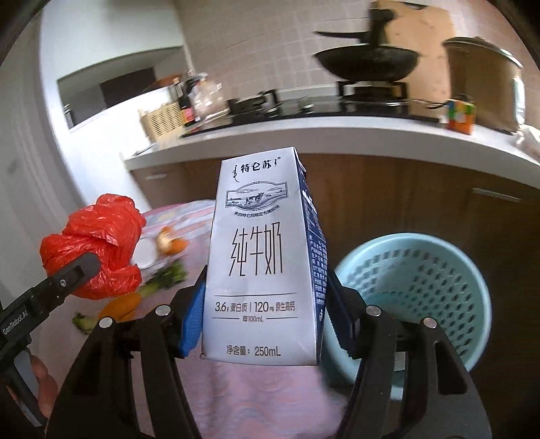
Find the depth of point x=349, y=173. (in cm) Around 36.5 cm.
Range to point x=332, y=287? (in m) Around 0.095 m.
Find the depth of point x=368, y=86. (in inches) Around 17.5 in.
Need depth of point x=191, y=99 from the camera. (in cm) Around 84.4 cm.
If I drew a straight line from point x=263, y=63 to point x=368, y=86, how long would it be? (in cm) Around 56.5 cm.
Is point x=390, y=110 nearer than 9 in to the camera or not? Nope.
